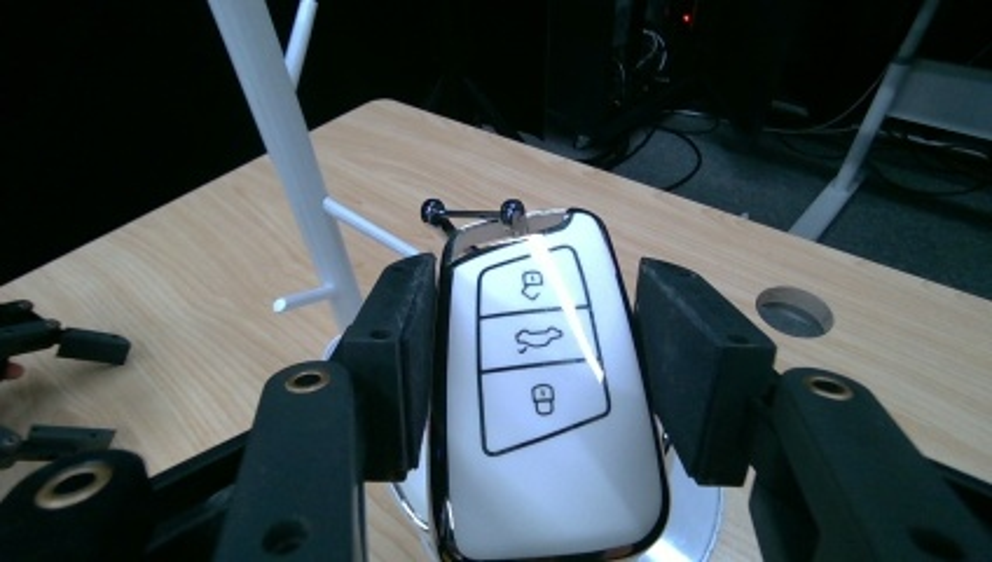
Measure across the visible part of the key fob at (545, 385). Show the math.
True size ~ 3.8 cm
Endpoints: (433, 393), (641, 380)
Size in pixels = sqrt((641 - 433)**2 + (393 - 380)**2) = 208 px
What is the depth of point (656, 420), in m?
0.09
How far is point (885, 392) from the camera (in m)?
0.30
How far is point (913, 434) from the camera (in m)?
0.28
